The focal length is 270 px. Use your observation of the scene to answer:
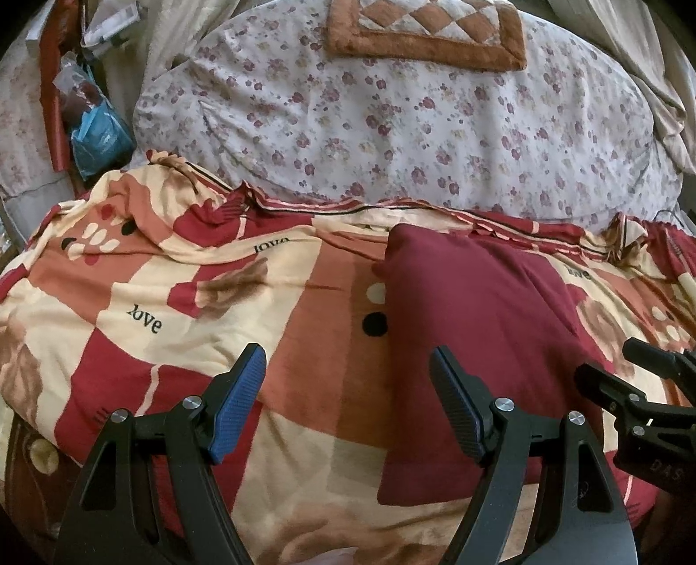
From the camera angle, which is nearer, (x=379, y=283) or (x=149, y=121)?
(x=379, y=283)

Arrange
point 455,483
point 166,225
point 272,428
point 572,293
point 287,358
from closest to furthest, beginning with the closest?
1. point 455,483
2. point 272,428
3. point 287,358
4. point 572,293
5. point 166,225

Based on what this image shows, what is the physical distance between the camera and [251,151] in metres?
0.47

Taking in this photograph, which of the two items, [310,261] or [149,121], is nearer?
[310,261]

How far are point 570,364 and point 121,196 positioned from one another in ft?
2.10

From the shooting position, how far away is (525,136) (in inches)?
15.62

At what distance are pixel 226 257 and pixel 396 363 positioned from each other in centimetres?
30.6

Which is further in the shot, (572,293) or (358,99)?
(358,99)

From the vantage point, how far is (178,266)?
0.34 m

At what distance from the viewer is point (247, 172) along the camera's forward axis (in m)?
0.48

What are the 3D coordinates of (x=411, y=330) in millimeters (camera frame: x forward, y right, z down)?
(191, 46, 34)

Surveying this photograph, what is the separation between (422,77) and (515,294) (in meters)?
0.43

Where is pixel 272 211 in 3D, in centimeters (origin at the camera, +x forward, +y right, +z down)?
(46.4, -13.5, -12.6)

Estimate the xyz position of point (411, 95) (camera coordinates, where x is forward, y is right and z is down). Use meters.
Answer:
(0.402, 0.115, -0.340)

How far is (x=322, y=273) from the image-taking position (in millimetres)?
338

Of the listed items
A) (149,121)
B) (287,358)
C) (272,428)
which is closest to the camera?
(272,428)

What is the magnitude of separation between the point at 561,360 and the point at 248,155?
56.7 cm

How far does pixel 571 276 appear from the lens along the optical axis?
0.33 meters

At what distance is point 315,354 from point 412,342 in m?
0.10

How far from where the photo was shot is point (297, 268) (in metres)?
0.34

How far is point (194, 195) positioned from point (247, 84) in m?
0.27

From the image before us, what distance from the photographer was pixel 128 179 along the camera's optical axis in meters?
0.38

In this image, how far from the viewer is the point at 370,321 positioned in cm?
26.9
